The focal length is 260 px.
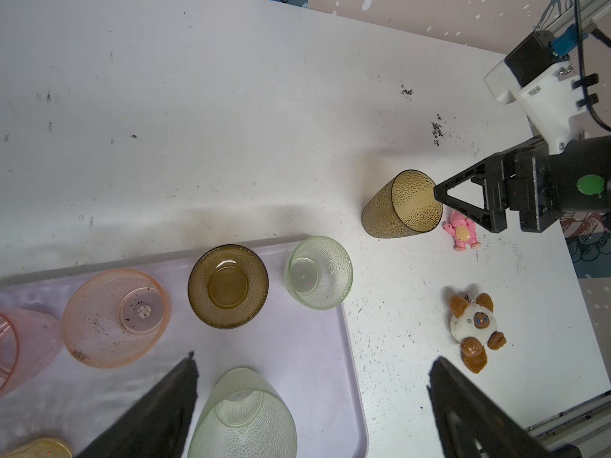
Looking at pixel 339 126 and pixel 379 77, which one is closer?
pixel 339 126

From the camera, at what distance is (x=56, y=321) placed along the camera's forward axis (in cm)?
25.9

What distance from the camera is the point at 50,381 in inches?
10.22

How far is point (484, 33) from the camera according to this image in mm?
562

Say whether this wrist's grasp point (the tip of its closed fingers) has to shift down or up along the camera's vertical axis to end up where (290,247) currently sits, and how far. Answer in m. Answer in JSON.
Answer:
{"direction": "up", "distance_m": 0.027}

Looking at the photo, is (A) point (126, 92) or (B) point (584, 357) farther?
(B) point (584, 357)

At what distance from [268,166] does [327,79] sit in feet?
0.62

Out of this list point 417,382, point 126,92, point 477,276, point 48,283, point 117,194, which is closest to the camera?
point 48,283

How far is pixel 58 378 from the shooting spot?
10.31 inches

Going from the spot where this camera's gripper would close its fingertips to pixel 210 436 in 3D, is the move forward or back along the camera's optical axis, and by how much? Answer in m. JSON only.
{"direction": "forward", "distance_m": 0.103}

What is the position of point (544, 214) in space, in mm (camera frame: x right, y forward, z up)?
(203, 213, 12)

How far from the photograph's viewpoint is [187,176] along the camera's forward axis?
338 mm

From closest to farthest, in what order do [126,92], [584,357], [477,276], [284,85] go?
[126,92] < [284,85] < [477,276] < [584,357]

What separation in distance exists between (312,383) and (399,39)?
0.60 m

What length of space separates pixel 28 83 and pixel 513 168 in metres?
0.53

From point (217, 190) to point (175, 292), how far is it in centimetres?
12.8

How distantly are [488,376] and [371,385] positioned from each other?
0.21 m

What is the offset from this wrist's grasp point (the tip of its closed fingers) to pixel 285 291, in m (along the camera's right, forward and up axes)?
(-0.028, 0.245, -0.026)

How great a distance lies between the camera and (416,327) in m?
0.39

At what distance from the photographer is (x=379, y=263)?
0.39m

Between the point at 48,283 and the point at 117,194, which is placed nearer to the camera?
the point at 48,283

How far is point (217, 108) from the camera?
369 mm

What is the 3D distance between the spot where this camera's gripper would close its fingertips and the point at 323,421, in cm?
28.4

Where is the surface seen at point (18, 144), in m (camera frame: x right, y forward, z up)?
(-0.320, 0.294, 0.089)

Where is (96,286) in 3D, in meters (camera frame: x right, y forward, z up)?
(-0.183, 0.233, -0.047)

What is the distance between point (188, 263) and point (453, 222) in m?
0.41

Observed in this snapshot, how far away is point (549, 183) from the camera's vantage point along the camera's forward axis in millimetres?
213
